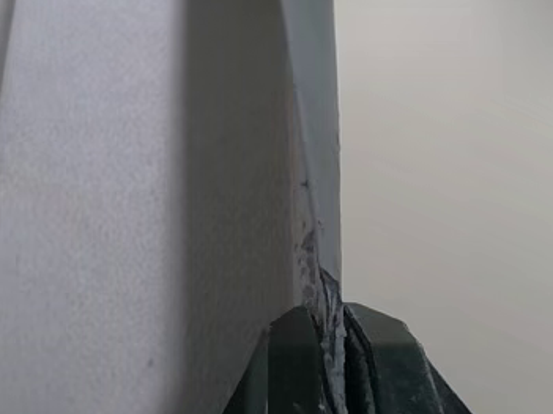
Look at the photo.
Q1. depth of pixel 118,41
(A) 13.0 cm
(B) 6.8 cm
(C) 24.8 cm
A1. A

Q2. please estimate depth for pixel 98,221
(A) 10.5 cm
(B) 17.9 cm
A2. A

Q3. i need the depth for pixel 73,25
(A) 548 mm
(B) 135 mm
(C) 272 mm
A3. B

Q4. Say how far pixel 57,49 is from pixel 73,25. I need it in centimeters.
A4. 0.6 cm

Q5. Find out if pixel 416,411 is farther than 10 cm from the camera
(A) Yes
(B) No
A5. B

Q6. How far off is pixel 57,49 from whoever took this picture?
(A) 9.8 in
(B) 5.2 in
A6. B

